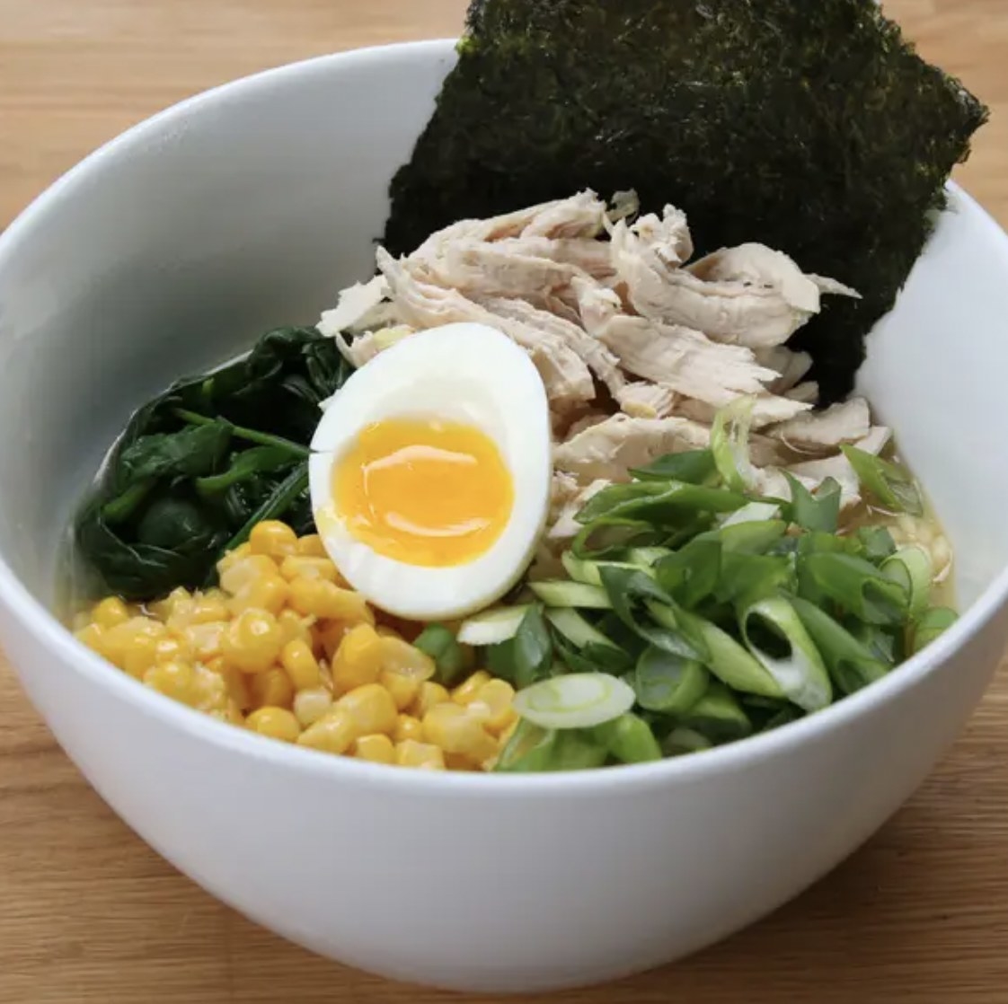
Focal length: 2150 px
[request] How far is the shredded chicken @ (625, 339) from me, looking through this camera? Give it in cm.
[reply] Its depth is about 43.3 cm.
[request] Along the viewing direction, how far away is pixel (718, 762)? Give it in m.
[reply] I'd say 0.307 m.
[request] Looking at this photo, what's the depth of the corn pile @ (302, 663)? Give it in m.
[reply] Roughly 0.372 m.
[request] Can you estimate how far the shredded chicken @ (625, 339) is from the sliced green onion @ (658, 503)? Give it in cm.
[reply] 6.0 cm or so.
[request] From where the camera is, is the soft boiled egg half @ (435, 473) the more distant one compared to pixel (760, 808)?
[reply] Yes
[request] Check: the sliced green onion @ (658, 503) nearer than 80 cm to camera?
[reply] Yes
